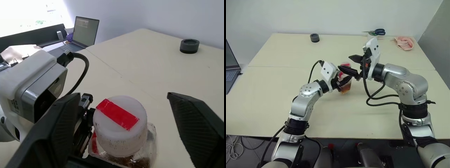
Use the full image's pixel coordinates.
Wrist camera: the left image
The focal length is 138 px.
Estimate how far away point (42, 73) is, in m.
0.105
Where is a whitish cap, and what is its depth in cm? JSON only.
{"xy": [119, 124], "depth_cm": 9.6}
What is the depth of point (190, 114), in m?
0.074
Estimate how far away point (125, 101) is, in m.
0.110
